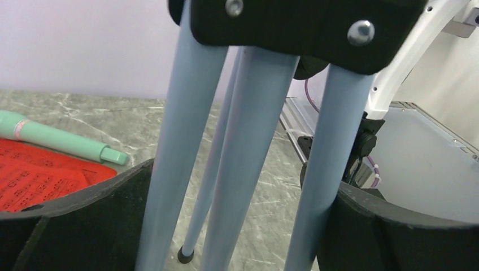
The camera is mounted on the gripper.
Prompt: how far are the fingertips from the mint-green microphone at (56, 140)? Roughly is fine. Answer in a sentence.
Response: The gap from the gripper tips to the mint-green microphone at (56, 140) is around 370 mm.

Prompt: What about the tripod legs at (248, 158), within 200 mm of the jaw tips?
Response: Yep

Prompt: How far is the red sheet-music pages at (39, 180) in front of your fingers, counting only the gripper's forward direction? Roughly is fine. Answer in a sentence.
Response: Along the gripper's pointing direction, the red sheet-music pages at (39, 180) lie ahead of the fingertips by 87 mm.

Prompt: Determine the left-right offset of the red sheet-music pages at (39, 180) from the fingertips. Roughly is fine. Answer in a sentence.
Response: The lateral offset of the red sheet-music pages at (39, 180) from the gripper fingertips is 282 mm to the left.

